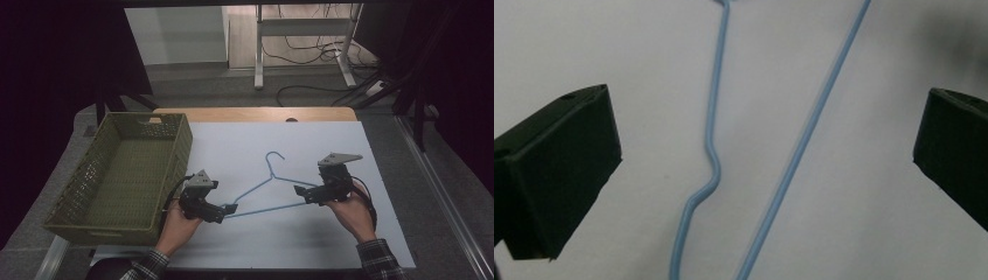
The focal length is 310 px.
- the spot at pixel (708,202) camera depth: 16.4 centimetres
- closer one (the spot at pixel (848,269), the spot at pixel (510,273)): The spot at pixel (510,273)
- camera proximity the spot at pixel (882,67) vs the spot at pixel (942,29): The spot at pixel (882,67)
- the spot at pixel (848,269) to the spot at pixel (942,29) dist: 24.8 centimetres
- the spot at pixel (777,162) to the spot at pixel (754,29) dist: 11.2 centimetres
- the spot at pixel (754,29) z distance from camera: 23.4 centimetres
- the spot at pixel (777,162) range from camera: 18.2 centimetres
